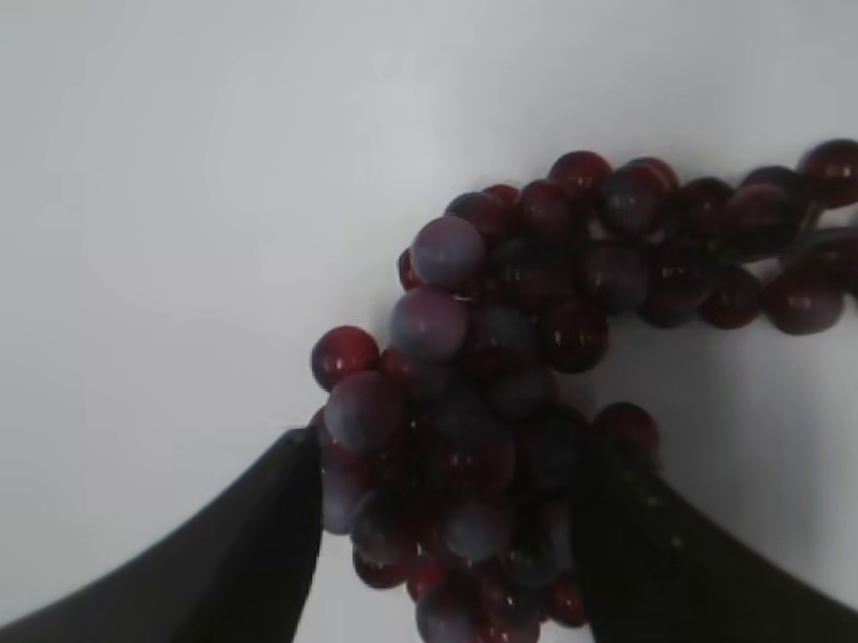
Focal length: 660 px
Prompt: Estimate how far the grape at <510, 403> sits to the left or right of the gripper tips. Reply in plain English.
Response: 1.5 cm to the right, more or less.

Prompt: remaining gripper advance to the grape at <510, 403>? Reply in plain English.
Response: Roughly 3.2 cm ahead of the tips.

